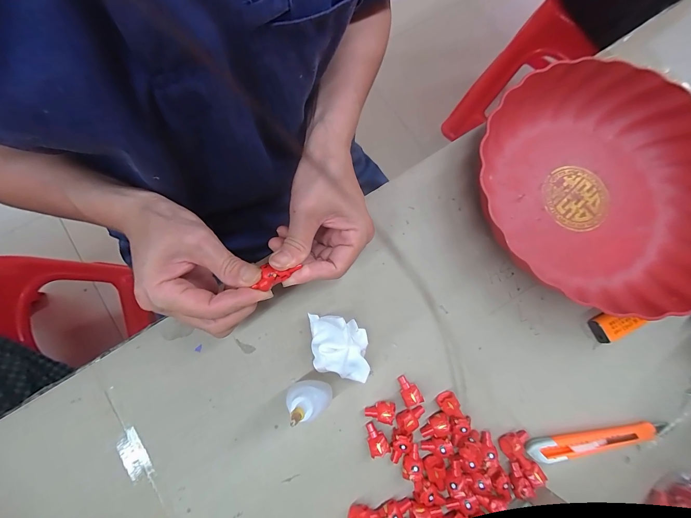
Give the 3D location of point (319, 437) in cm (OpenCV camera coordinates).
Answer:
(-2.2, 15.2, 25.5)

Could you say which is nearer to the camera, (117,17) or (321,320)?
(117,17)

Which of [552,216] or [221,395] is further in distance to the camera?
[552,216]

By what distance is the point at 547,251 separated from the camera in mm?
302

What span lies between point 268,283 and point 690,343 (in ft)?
1.36

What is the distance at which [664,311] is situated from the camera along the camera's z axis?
0.25 metres

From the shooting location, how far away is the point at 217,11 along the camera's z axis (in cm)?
15.4

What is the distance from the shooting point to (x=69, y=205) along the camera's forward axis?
23.2cm

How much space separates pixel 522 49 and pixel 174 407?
3.597 feet

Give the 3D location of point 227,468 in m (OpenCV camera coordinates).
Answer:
(-0.097, 0.172, 0.245)

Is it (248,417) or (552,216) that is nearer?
(248,417)

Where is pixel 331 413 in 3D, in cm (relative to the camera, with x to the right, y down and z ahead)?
(-1.2, 13.5, 25.9)

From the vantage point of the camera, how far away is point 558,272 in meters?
0.30

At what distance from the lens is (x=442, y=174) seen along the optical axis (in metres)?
0.31

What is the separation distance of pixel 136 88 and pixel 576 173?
0.39 m

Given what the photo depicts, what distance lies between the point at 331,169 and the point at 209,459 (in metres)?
0.25

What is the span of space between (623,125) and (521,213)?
0.471 ft

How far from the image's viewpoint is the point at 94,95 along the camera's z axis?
0.16 m

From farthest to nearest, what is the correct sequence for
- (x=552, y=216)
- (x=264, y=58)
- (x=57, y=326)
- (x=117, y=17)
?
(x=57, y=326) > (x=552, y=216) > (x=264, y=58) > (x=117, y=17)

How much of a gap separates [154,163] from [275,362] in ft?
0.60

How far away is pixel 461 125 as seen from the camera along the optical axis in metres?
1.07

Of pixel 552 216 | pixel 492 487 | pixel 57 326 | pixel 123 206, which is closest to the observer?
pixel 123 206

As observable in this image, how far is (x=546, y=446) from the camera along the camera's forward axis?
255 mm
